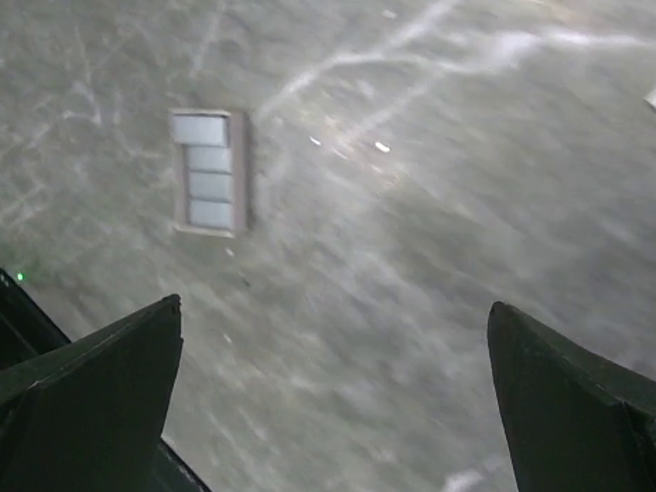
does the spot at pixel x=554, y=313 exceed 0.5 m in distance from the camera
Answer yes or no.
no
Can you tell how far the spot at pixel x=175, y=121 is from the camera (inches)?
Somewhere near 9.5 in.
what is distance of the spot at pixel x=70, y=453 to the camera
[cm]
9.3 cm or so.
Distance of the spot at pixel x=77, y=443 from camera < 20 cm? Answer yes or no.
yes
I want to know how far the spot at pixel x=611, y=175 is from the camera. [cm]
Roughly 19.1 cm.
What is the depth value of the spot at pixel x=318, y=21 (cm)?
The spot at pixel x=318, y=21 sits about 22.0 cm away.
